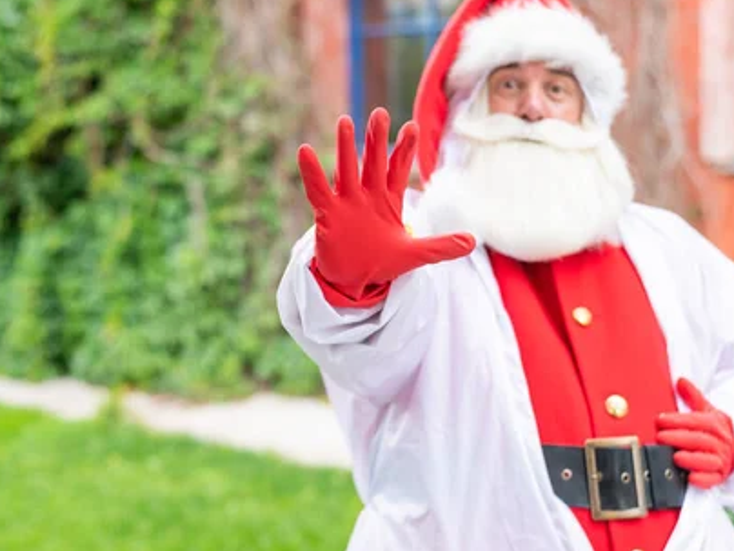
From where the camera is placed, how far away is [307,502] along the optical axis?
4.52m

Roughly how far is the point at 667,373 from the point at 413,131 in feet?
2.46

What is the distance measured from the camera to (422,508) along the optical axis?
6.36ft

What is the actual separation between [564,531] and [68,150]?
6204 mm

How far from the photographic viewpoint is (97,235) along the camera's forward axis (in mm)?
7555

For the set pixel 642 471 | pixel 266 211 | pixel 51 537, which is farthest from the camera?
pixel 266 211

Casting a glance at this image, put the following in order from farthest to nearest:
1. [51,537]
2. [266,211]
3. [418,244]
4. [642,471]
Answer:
[266,211], [51,537], [642,471], [418,244]

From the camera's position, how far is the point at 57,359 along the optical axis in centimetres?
785

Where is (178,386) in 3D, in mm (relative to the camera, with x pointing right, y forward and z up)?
(-1144, 6880, -675)

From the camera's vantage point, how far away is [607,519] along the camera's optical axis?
6.36 feet

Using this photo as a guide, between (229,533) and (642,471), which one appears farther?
(229,533)

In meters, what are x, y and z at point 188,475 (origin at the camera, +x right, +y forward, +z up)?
(-0.79, 5.00, -0.88)

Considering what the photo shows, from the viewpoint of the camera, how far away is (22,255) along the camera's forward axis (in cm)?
785

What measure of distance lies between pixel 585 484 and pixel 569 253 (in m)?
0.42

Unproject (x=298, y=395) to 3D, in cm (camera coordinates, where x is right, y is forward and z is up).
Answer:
(-41, 675, -71)

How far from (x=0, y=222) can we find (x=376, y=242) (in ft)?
22.8

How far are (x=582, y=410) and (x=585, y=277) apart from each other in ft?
0.87

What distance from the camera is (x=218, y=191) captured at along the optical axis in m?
7.00

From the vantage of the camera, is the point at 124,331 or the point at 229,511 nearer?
the point at 229,511

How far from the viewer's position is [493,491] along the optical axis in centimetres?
189

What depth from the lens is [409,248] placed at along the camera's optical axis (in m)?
1.67

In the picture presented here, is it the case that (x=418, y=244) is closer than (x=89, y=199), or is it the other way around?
(x=418, y=244)

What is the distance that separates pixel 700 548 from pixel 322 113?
5.41 meters
